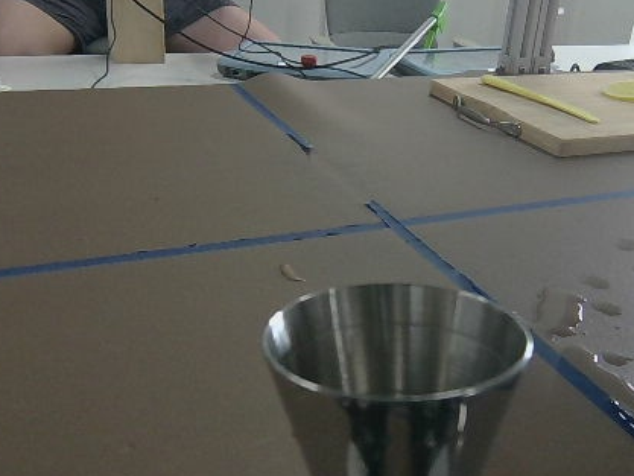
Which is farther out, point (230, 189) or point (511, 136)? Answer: point (511, 136)
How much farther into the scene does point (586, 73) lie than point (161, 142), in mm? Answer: 261
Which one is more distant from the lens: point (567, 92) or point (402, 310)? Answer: point (567, 92)
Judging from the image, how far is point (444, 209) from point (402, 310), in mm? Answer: 345
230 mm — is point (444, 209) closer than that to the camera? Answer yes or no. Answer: No
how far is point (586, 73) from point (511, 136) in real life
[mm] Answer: 264
